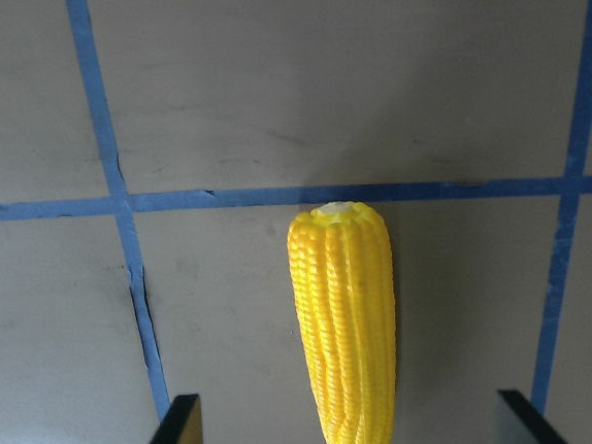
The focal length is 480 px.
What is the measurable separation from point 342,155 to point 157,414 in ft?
0.70

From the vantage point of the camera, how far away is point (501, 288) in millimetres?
266

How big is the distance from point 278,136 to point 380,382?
13.8cm

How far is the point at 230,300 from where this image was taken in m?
0.28

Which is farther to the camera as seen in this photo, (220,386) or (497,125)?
(220,386)

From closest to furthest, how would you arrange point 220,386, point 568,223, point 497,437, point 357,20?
point 497,437 < point 357,20 < point 568,223 < point 220,386

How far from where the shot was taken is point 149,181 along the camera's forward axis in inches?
10.22

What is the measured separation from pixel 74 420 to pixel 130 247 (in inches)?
5.68

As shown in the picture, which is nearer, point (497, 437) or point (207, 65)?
point (497, 437)

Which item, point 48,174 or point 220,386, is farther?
point 220,386

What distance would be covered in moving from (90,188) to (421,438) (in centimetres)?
25.7

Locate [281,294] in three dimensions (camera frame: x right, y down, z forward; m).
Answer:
(-0.009, 0.042, 0.279)

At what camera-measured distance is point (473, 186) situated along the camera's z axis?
0.25m

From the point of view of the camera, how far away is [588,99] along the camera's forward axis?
0.23 meters

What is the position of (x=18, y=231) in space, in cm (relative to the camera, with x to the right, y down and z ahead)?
(-15.9, 0.5, 27.7)

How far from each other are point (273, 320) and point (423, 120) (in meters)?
0.14

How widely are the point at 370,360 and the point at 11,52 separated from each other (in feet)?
0.78

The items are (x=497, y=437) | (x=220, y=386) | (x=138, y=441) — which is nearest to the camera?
(x=497, y=437)

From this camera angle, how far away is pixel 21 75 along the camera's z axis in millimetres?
245

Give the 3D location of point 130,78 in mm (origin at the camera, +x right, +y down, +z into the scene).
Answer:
(-82, -71, 241)

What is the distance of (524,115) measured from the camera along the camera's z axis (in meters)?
0.23

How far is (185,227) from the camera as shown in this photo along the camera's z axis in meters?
0.27

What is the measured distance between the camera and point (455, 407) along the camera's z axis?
29.9 cm
